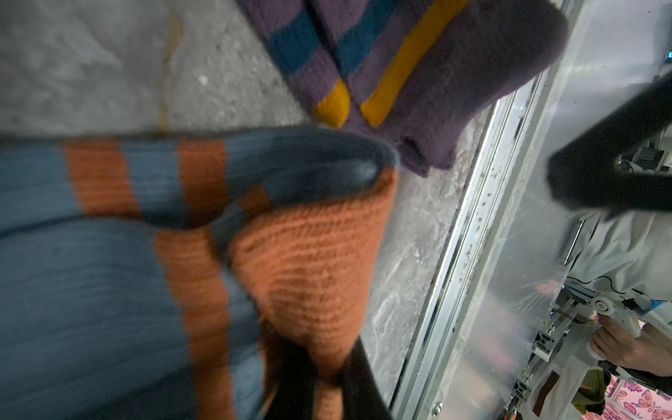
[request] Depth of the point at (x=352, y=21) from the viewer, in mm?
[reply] 62 mm
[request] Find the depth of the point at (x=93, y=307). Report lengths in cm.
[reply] 4.8 cm
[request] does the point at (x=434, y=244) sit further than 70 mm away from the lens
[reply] yep
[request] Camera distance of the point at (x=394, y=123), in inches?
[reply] 3.2 in
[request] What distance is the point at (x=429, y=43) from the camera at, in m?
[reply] 0.080 m
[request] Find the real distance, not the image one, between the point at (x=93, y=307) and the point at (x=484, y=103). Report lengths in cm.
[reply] 12.4 cm
